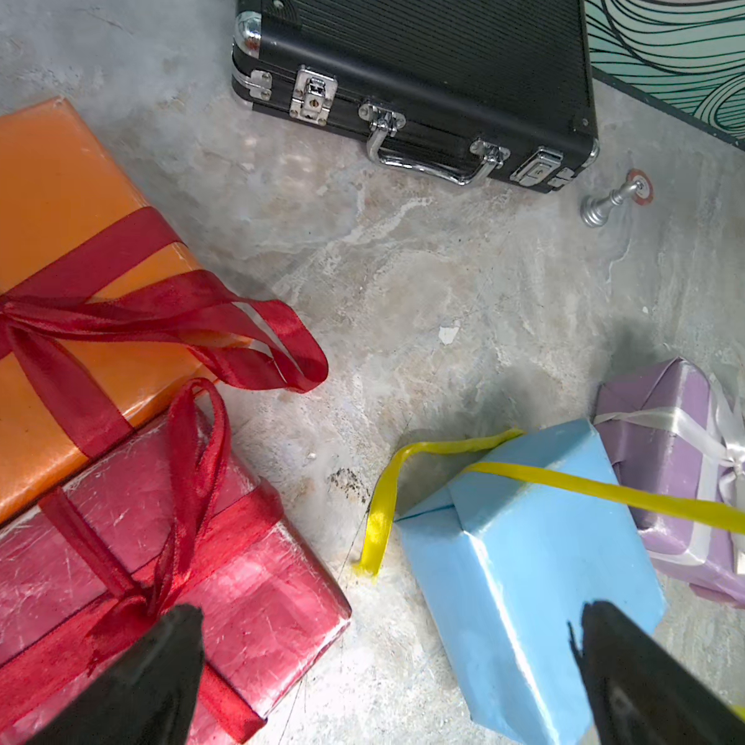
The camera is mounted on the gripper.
1. Which way should the camera turn, right or left, for the orange box located at (17, 168) to leave the frame before whatever is at the centre of the current view does?
right
2. From the middle of the image, which direction, right or left, should a sideways sweep go so that it reaches the border having never met the glossy red box located at (254, 582)?
right
